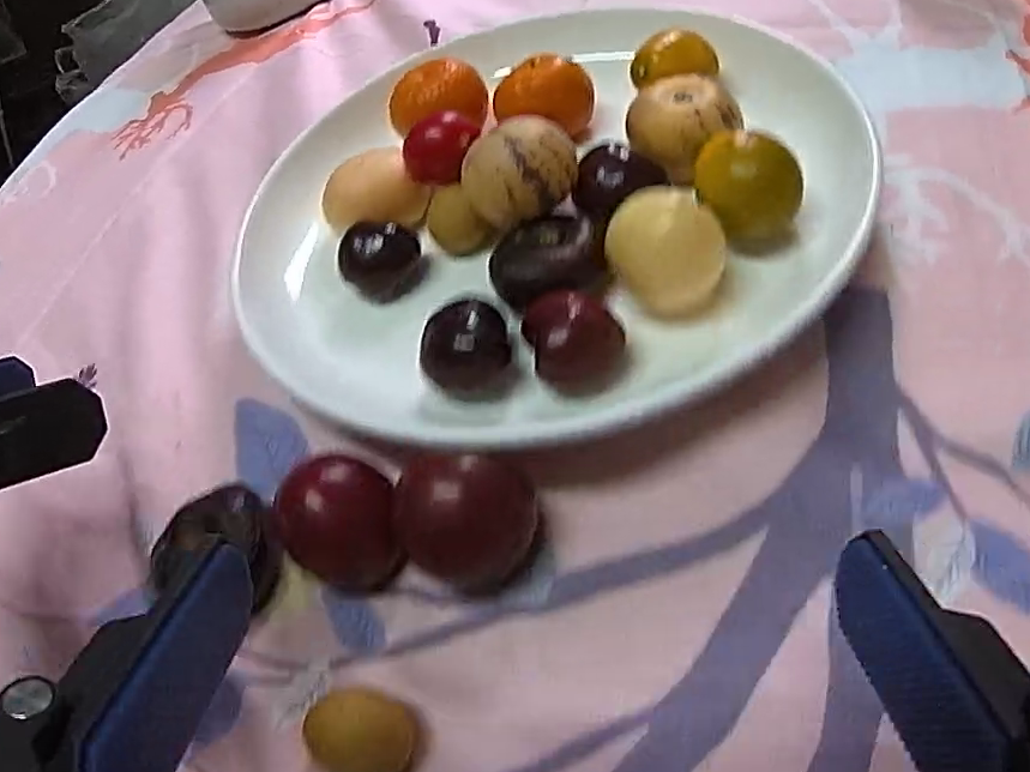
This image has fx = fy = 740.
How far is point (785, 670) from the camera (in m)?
0.17
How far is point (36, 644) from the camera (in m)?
0.21
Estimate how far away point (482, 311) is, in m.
0.23
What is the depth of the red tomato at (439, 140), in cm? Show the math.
True span ≈ 3.1 cm
Endpoints: (420, 182), (453, 112)
Apparent span = √((453 - 420)² + (182 - 112)²) = 77 px
Distance = focal length × true span / apparent span = 740 × 3.1 / 77 = 29.8 cm
